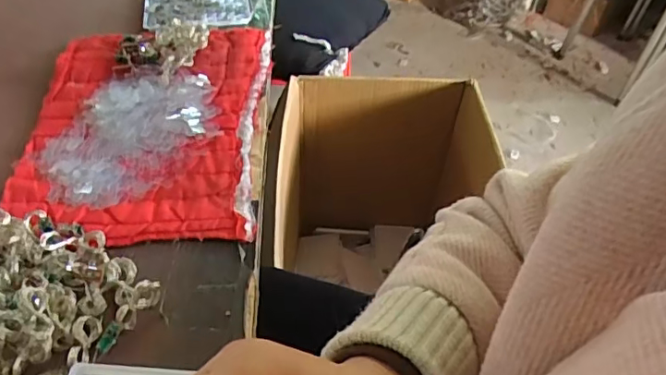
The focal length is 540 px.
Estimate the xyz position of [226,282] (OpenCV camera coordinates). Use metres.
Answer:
(-0.083, 0.074, 0.419)

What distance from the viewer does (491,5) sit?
6.622 feet

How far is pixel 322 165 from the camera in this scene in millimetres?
1147

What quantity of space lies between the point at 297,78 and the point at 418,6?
1357 mm

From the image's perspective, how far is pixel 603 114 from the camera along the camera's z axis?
1.683 m

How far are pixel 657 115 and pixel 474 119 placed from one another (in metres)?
0.810

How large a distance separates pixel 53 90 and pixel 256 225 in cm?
28.0

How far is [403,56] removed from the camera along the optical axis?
1917mm

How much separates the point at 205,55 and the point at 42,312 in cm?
34.7

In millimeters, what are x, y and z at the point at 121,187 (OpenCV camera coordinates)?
(-187, 0, 469)

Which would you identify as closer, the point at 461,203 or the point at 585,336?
the point at 585,336

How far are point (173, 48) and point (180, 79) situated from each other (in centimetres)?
4.0

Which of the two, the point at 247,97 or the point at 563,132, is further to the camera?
the point at 563,132

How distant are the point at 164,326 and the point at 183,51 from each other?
314mm

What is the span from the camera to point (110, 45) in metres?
0.603

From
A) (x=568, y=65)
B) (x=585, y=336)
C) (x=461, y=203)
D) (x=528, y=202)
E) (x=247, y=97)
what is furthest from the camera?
(x=568, y=65)

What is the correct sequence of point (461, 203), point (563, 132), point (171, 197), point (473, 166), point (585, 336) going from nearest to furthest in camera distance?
point (585, 336), point (461, 203), point (171, 197), point (473, 166), point (563, 132)

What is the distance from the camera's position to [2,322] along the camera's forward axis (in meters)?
0.350

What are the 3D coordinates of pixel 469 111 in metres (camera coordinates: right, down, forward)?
(0.244, -0.137, 1.003)

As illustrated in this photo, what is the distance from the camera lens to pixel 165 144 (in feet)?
1.662

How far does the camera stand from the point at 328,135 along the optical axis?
1.062 metres

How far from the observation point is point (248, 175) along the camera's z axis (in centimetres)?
48.8

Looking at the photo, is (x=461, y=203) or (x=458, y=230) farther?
(x=461, y=203)
